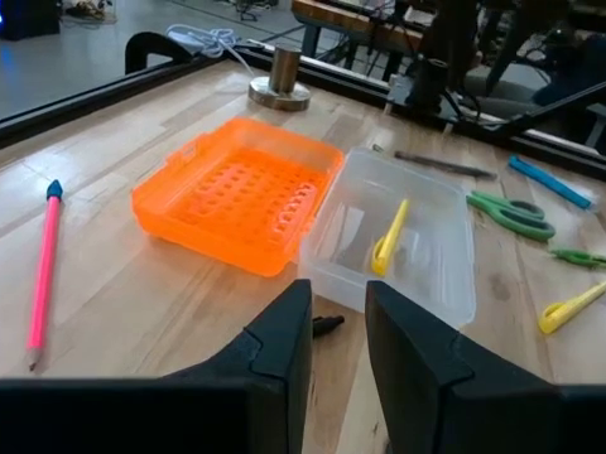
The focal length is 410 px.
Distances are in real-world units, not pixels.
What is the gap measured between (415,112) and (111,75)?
2.63 meters

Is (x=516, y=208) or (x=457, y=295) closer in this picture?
(x=457, y=295)

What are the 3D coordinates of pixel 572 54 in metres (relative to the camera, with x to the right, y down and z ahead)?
(0.967, -0.618, 1.445)

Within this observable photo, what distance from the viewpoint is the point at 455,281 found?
0.34 meters

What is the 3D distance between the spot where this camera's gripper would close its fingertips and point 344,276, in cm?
17.2

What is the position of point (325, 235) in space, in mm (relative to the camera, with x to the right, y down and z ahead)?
(20, 8, 375)

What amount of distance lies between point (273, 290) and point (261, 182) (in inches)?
5.82

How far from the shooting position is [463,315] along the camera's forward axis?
28.3 cm

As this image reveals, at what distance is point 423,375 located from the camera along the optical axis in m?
0.07

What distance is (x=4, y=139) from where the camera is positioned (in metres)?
0.38

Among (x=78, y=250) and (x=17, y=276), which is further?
(x=78, y=250)

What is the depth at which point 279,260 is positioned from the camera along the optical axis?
0.30 m

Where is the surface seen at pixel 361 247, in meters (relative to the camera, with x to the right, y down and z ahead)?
(0.054, 0.019, 0.374)

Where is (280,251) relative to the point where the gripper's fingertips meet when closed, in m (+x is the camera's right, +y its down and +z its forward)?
(-0.028, -0.002, 0.196)

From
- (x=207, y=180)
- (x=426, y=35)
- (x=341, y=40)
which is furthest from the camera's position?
(x=341, y=40)

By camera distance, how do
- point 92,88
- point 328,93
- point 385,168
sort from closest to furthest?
point 385,168 < point 92,88 < point 328,93

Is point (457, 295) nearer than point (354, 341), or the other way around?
point (354, 341)

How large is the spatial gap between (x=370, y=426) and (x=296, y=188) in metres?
0.25

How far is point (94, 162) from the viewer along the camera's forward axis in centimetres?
39.1

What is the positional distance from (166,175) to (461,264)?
0.26m

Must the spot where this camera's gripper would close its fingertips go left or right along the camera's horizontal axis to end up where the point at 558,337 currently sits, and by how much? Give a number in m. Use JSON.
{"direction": "right", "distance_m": 0.201}

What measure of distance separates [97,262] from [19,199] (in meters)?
0.10

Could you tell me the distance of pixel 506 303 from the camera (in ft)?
1.17

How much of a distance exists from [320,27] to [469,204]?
147.1 cm

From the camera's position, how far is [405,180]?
449mm

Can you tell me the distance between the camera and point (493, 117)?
28.58 inches

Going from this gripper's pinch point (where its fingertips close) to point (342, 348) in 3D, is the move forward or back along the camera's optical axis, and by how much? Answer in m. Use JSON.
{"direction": "forward", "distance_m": 0.167}
